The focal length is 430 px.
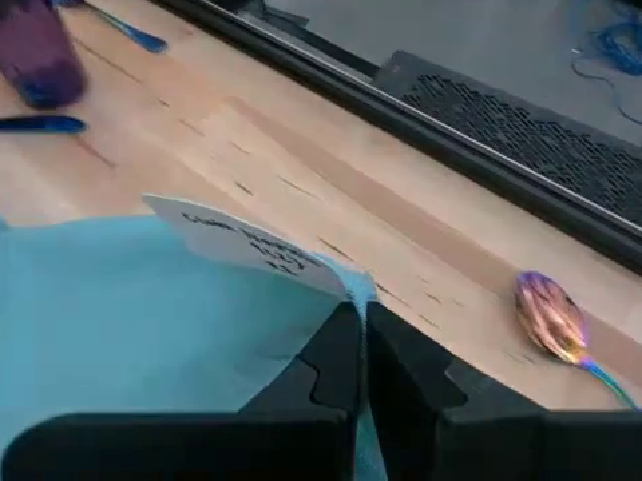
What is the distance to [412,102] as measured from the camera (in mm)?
728

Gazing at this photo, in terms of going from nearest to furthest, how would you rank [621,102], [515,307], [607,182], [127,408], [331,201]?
[127,408]
[515,307]
[331,201]
[607,182]
[621,102]

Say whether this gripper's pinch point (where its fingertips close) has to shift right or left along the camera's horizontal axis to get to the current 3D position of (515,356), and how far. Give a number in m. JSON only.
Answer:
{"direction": "right", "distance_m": 0.119}

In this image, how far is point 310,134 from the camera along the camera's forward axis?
15.33 inches

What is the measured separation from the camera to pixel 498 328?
29.4cm

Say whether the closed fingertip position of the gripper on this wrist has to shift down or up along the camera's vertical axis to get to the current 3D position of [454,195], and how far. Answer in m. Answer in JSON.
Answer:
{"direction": "up", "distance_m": 0.056}

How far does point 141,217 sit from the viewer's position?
0.323 m

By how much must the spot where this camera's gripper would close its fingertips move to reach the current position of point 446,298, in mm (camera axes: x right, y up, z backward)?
(79, -22, -196)

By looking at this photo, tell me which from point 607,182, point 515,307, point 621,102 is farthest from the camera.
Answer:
point 621,102

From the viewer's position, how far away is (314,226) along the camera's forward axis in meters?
0.337

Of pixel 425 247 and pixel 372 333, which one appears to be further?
pixel 425 247

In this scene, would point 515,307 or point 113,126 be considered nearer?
point 515,307

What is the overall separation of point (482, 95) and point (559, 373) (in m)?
0.584

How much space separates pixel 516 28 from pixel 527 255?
6.284 ft

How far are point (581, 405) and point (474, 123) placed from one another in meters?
0.529

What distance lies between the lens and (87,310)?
0.947 feet

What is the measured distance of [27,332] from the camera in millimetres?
283

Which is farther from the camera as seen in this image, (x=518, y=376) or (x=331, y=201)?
(x=331, y=201)

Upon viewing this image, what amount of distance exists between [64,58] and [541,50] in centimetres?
189.6

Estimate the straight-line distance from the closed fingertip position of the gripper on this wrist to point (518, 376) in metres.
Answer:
0.216

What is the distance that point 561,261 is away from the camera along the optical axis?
12.68 inches

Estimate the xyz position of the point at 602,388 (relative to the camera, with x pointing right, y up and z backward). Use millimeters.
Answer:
(178, -93, -273)

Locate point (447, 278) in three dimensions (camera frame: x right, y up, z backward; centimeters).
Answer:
(9.1, -2.7, -31.4)

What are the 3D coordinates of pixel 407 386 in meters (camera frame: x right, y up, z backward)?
(0.014, -0.023, -0.069)

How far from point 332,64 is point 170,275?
25.3 centimetres

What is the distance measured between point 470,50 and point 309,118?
165.5cm

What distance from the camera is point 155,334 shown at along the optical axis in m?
0.281
